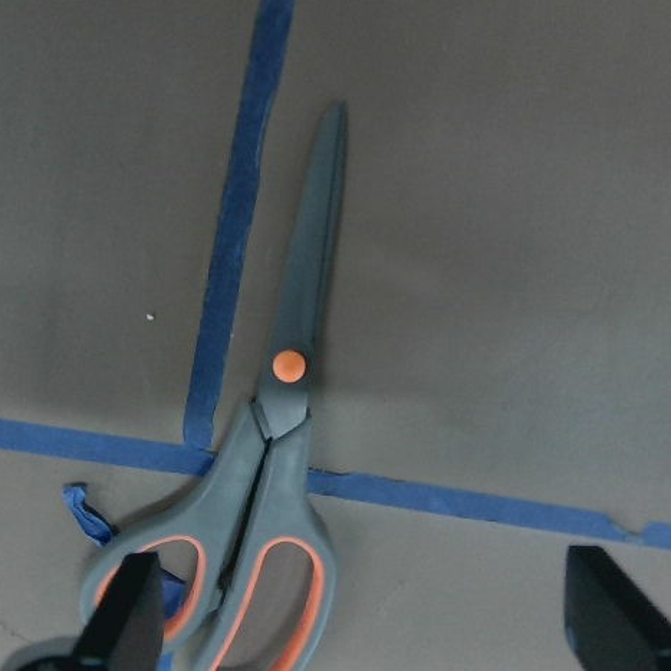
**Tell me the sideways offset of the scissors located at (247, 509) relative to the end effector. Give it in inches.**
left 1.2 in

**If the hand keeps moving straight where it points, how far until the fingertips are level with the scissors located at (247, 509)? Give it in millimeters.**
53 mm

